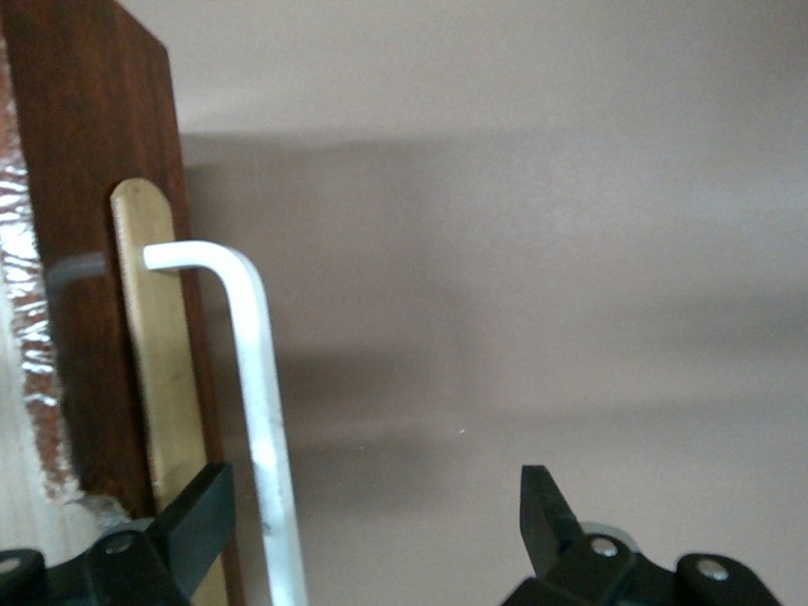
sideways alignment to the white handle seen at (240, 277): 3.7 centimetres to the left
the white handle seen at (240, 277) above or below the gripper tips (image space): above
